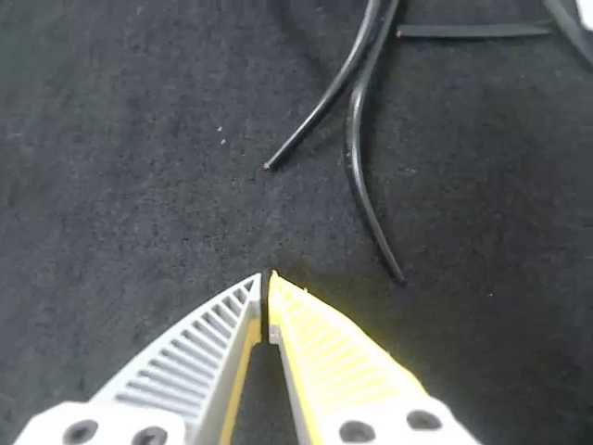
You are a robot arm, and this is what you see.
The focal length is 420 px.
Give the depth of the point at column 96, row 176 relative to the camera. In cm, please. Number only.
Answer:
13.9
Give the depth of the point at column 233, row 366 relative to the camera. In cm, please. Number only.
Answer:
9.5
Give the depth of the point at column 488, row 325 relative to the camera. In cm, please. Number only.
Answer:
13.7
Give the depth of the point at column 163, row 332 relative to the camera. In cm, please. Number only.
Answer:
13.4
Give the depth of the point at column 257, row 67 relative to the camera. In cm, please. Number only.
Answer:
14.4
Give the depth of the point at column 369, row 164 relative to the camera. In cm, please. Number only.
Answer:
14.2
